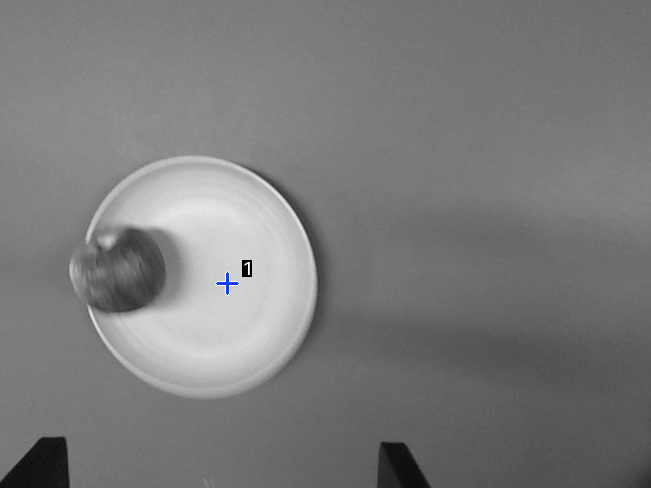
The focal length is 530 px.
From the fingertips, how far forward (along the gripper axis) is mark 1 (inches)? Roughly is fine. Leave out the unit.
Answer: 12
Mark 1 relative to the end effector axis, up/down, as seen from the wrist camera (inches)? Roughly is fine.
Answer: up 1
